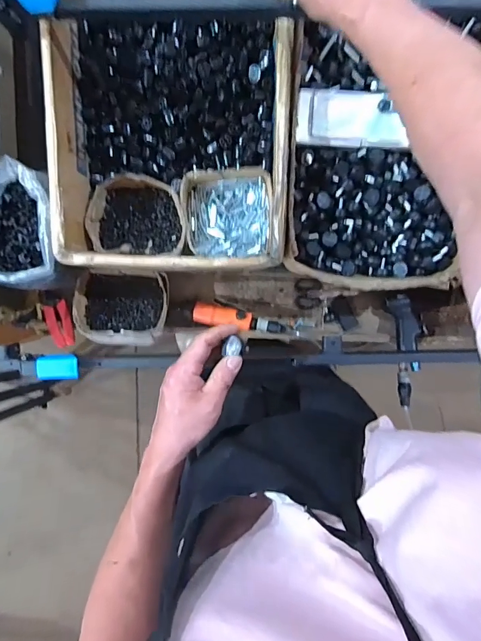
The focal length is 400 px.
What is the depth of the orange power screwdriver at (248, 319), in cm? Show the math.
Opposite edges: (191, 315), (297, 331)
Real size parallel to the image plane ≈ 21.6 cm
Apparent size = √((297 − 191)² + (331 − 315)²) = 107 px
Distance = focal length × real size / apparent size = 400 × 21.6 / 107 = 80.7 cm
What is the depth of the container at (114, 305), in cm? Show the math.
Opposite edges: (72, 309), (168, 309)
Real size parallel to the image plane ≈ 18.2 cm
Apparent size = 168 − 72 = 96 px
Distance = focal length × real size / apparent size = 400 × 18.2 / 96 = 75.8 cm
